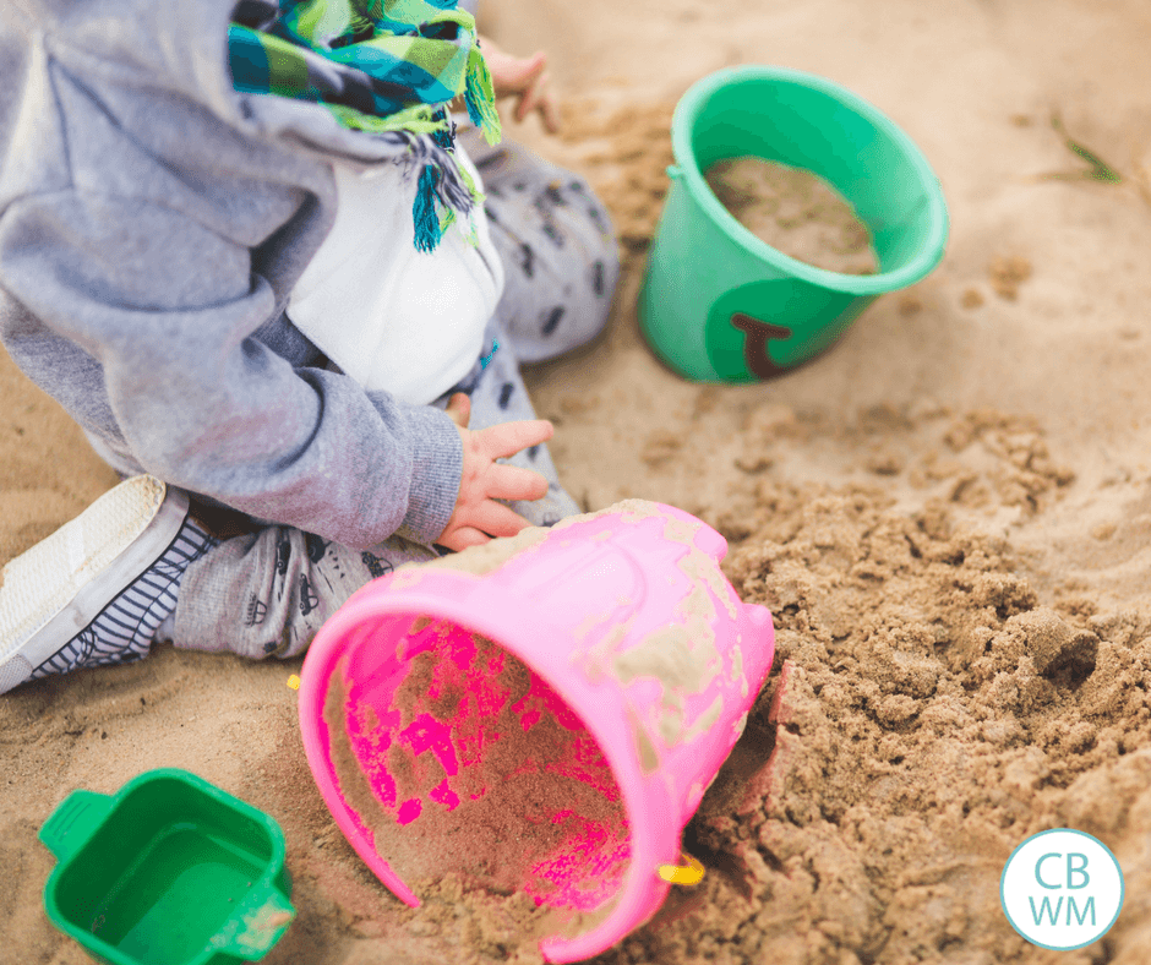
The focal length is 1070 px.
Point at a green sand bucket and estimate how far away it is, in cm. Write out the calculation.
Location: (742, 272)
Edges: (678, 370), (865, 101)
Apparent size = √((865 - 678)² + (370 - 101)²) = 328 px
Actual size ≈ 18.0 cm
Depth = focal length × actual size / apparent size = 1070 × 18.0 / 328 = 58.7 cm
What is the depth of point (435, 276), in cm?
48.0
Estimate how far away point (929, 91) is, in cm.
74.0
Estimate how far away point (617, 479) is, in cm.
60.1
